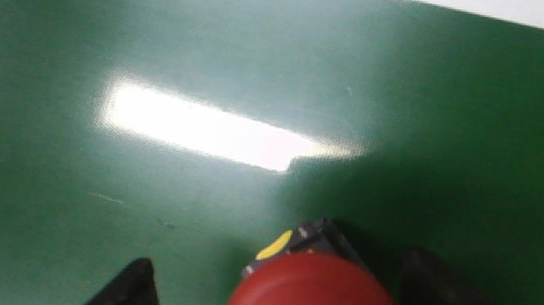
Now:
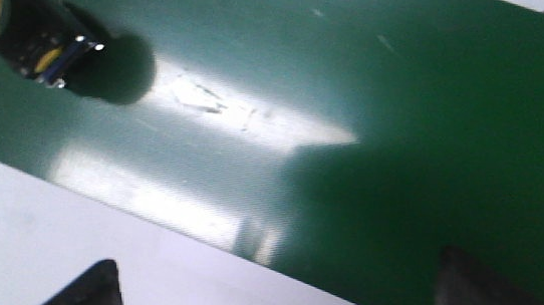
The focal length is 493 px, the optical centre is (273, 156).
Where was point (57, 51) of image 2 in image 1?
moved
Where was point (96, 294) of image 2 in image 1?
on the gripper
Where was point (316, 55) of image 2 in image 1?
[344, 124]
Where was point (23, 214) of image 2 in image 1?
out of view
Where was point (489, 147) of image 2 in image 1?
out of view
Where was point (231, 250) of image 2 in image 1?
out of view
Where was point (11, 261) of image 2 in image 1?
out of view
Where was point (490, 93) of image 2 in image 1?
out of view
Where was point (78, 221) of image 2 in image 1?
out of view
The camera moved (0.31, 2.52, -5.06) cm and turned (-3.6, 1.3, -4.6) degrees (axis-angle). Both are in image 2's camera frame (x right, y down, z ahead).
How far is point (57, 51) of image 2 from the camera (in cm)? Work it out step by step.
Same point in image 1: it moved, so can't triangulate
Depth ≈ 20.3 cm
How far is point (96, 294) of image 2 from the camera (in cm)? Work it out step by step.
Same point in image 1: it moves with the camera, so can't triangulate
Depth ≈ 9.7 cm
